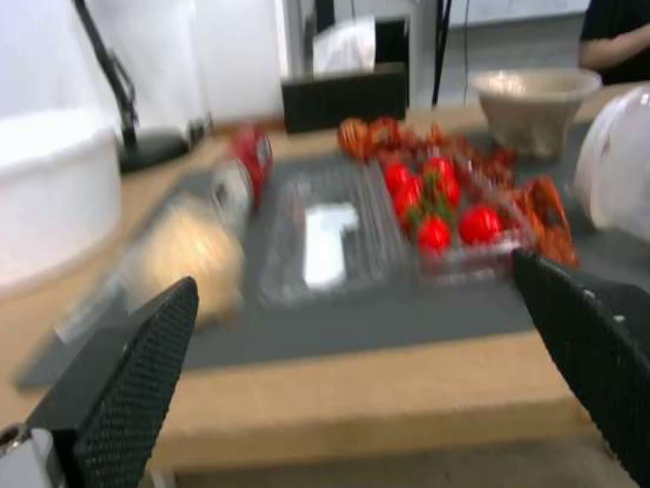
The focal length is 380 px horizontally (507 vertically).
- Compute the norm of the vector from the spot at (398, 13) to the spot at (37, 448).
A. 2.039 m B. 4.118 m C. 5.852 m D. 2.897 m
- D
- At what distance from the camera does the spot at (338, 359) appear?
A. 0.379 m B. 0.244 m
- B
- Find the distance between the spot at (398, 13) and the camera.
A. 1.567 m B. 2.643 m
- B
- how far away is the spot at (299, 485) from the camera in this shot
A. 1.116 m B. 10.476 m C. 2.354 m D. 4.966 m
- A
